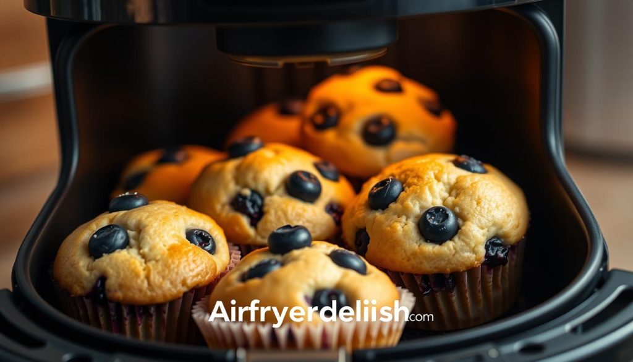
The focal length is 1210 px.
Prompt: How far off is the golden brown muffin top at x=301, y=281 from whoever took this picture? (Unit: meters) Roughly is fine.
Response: 0.38 meters

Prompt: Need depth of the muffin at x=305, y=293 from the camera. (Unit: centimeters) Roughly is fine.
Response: 38 centimeters

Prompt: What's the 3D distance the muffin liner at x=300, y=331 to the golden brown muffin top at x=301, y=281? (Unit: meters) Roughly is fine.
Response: 0.02 meters

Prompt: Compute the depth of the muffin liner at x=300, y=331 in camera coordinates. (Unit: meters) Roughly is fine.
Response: 0.37 meters

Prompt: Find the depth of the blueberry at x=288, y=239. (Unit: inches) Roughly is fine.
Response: 16 inches

